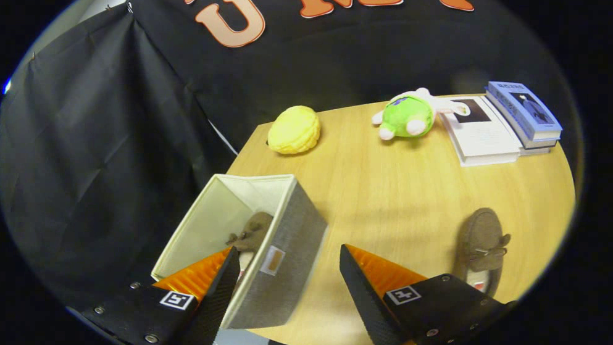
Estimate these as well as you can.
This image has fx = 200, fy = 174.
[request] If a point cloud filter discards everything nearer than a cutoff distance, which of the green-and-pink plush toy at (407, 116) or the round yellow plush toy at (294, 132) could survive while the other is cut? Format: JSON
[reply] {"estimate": "the round yellow plush toy"}
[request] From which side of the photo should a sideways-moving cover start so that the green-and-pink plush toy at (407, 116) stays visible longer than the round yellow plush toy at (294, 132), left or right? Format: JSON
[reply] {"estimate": "left"}
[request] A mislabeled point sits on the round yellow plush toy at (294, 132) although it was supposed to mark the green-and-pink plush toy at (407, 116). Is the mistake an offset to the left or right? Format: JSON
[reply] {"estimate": "left"}
